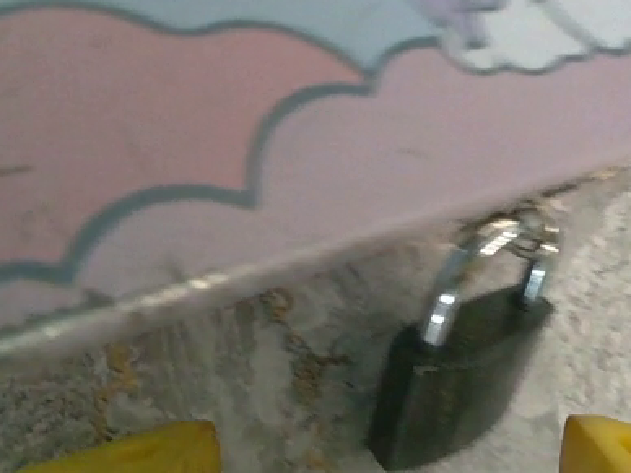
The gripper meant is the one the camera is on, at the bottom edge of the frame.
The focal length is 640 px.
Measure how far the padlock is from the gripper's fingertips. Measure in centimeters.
Around 1.7 cm to the padlock.

